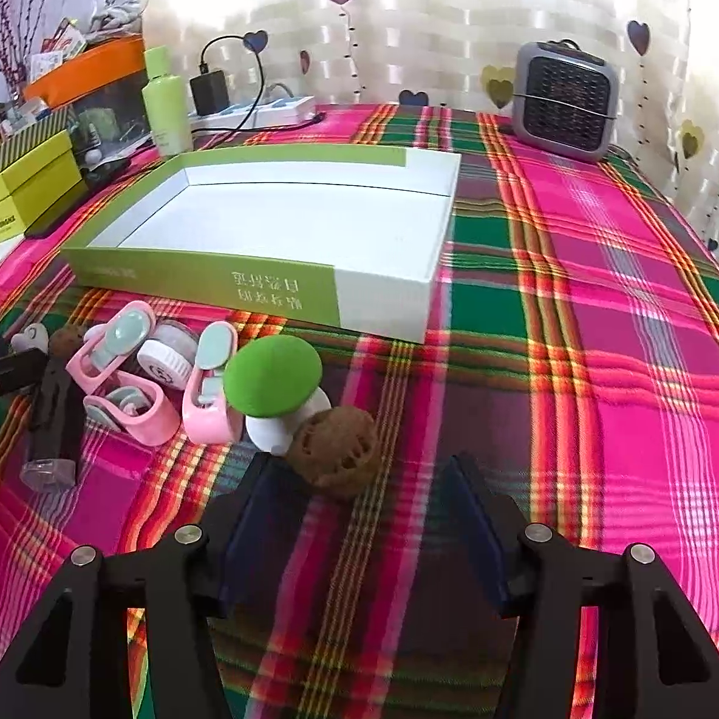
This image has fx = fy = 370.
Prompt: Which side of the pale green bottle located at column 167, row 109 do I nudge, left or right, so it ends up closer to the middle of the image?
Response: left

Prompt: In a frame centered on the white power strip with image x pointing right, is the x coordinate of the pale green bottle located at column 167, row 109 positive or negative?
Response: negative

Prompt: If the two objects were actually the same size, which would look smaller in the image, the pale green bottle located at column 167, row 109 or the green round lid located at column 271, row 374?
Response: the pale green bottle

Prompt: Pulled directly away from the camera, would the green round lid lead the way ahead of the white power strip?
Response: no

